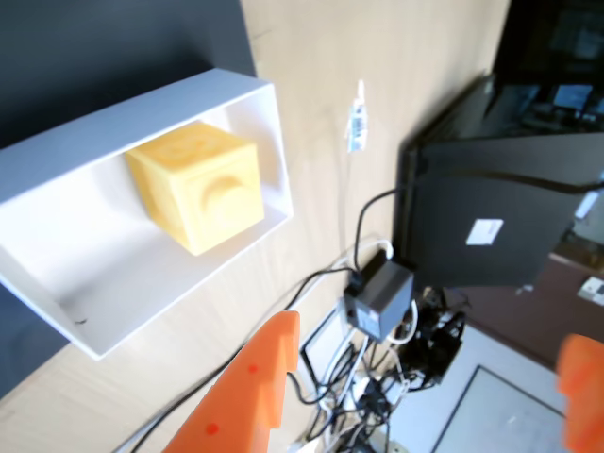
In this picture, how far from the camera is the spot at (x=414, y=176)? Depth: 411 mm.
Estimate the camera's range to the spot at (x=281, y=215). It's roughly 223 mm from the lens.
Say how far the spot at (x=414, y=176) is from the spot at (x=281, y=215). Somewhere around 252 mm.
